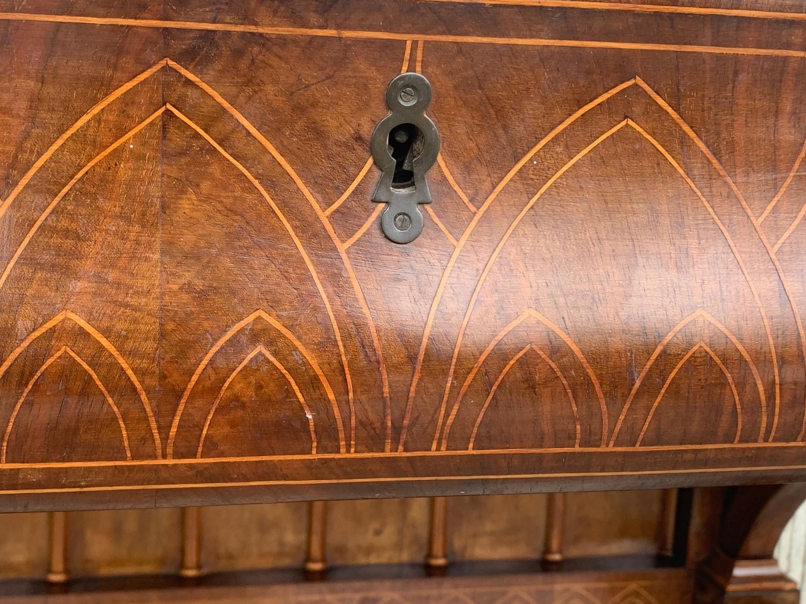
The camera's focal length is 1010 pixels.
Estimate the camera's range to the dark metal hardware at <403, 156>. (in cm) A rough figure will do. The dark metal hardware at <403, 156> sits about 32 cm away.
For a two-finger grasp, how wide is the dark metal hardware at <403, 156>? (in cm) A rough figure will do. Around 2 cm across.
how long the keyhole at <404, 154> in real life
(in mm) Somewhere around 21 mm.
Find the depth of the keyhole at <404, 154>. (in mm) It's about 321 mm away.
